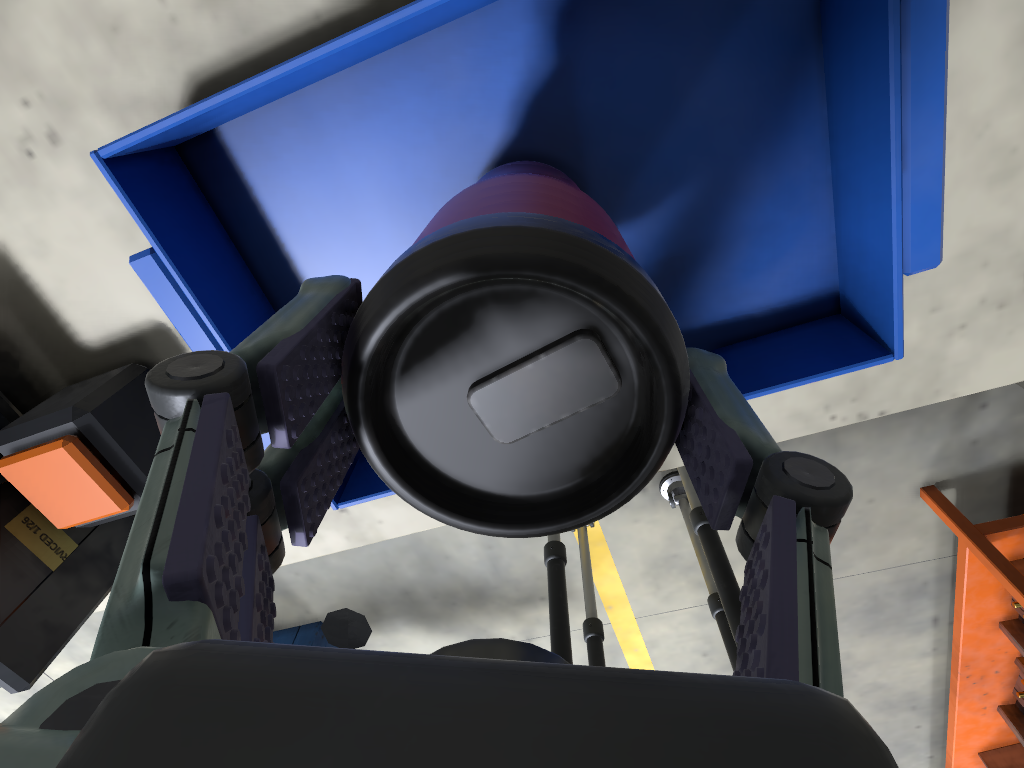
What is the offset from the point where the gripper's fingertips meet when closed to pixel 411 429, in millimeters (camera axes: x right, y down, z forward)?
(-25, 9, -1)

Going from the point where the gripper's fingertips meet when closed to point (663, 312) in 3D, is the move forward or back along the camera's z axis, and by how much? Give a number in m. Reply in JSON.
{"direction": "back", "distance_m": 0.021}

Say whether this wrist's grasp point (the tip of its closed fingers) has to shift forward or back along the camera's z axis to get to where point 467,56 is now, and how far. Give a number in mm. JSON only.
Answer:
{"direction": "forward", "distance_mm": 103}

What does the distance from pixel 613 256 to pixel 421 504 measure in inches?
2.95

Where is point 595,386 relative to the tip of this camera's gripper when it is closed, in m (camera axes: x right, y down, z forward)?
(0.018, -0.002, -0.012)

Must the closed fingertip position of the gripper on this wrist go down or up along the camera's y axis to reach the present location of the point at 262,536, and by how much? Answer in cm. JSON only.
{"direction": "down", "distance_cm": 2.6}

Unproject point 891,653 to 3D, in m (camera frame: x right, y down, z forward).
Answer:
(1.255, 0.891, 1.771)

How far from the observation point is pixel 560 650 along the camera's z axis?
2.824 feet

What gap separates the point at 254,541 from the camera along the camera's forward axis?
9.2 cm

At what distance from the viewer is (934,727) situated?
1.971 meters

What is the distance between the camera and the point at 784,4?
0.223 metres

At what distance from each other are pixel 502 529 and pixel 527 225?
7.5 cm

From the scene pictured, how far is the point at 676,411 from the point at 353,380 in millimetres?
71

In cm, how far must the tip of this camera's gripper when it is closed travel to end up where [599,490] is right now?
3.3

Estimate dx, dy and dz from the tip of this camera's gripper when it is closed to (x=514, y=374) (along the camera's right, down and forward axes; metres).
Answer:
(0.000, -0.004, -0.013)

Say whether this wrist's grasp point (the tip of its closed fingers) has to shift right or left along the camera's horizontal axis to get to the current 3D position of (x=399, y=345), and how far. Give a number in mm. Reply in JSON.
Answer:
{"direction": "left", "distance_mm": 26}

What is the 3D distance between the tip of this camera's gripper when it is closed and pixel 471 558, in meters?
1.579

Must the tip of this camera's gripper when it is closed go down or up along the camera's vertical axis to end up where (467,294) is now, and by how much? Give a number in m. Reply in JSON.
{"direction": "up", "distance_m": 0.021}

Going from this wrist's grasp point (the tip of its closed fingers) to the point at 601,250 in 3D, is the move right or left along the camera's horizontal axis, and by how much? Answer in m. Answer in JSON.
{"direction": "right", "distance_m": 0.018}

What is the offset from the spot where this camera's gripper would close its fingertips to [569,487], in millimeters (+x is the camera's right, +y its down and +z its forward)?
(14, 25, 6)
